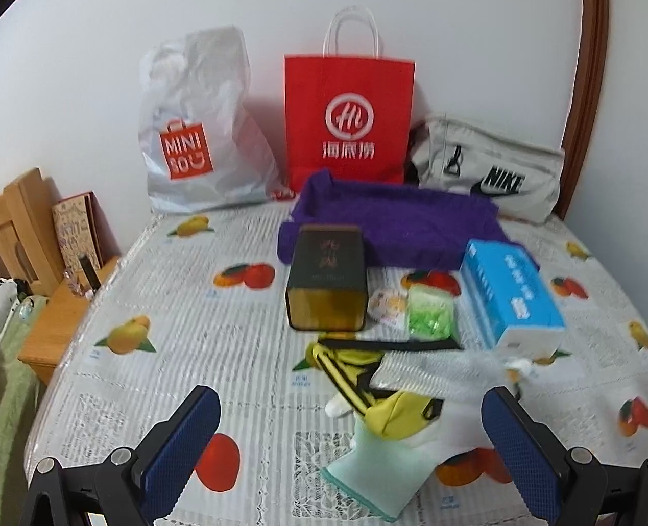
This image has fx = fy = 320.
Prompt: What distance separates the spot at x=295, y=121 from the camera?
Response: Roughly 20.9 inches from the viewpoint.

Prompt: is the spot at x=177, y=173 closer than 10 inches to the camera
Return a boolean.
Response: False

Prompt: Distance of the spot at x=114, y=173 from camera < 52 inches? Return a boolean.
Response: True

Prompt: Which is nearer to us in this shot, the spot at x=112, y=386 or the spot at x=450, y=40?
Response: The spot at x=112, y=386, it seems.

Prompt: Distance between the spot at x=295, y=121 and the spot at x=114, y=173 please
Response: I get 19.7 inches.

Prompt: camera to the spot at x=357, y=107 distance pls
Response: Close to 20.2 inches.

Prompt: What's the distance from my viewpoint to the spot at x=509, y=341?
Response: Roughly 10.8 inches from the viewpoint.

